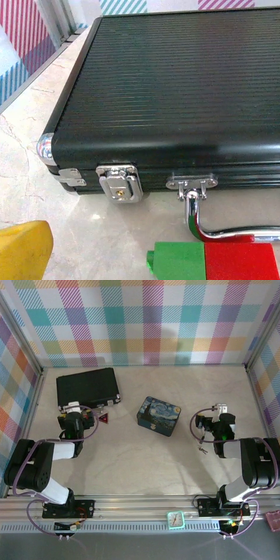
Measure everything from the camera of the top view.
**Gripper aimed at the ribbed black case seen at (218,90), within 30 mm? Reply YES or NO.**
NO

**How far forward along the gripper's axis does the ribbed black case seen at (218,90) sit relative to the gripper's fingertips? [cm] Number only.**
10.4

